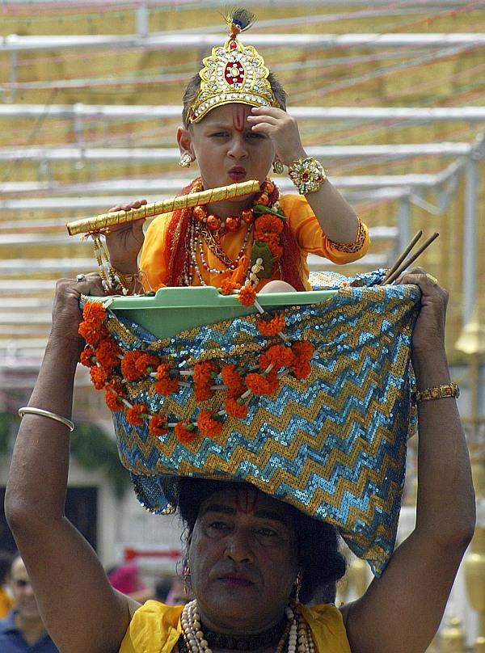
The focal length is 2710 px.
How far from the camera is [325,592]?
666cm

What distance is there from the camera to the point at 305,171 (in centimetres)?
625

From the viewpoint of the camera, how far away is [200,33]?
1670 cm

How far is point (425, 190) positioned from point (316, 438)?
16.4 m

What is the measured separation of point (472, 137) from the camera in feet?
69.6

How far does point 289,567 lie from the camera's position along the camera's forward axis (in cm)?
616

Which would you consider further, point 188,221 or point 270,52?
point 270,52

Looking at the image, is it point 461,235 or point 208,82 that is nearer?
point 208,82

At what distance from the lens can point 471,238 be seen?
18469 millimetres

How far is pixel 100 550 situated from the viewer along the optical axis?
4128cm

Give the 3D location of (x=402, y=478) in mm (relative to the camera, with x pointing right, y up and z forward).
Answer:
(354, -336, 6008)

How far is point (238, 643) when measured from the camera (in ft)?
20.1

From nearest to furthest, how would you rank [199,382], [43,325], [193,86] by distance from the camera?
[199,382] < [193,86] < [43,325]

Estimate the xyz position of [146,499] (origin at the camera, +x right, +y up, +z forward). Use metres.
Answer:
(-0.24, -0.43, 6.66)

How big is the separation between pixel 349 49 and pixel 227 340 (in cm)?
1529

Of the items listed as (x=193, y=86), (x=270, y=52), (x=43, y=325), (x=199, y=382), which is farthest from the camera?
(x=43, y=325)

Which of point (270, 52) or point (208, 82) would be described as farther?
point (270, 52)

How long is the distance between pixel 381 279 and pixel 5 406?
115 feet

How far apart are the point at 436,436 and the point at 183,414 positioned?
0.55 meters

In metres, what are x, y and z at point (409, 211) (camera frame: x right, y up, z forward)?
(1.37, 0.95, 22.33)

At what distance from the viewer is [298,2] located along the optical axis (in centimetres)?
1452

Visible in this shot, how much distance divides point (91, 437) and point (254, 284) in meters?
33.4

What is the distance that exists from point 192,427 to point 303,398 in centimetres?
25
